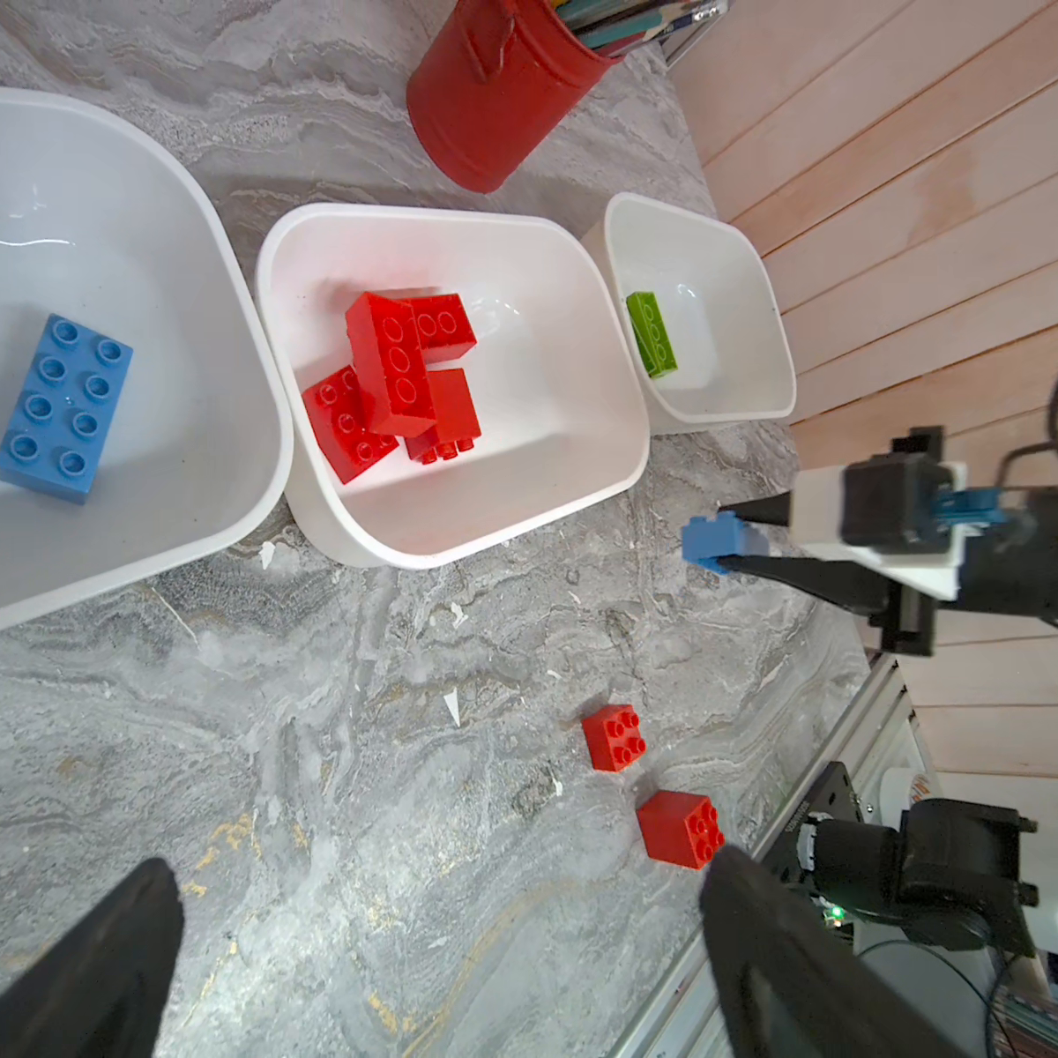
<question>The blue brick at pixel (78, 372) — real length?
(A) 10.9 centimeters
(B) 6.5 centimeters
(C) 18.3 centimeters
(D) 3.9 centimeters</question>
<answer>(B)</answer>
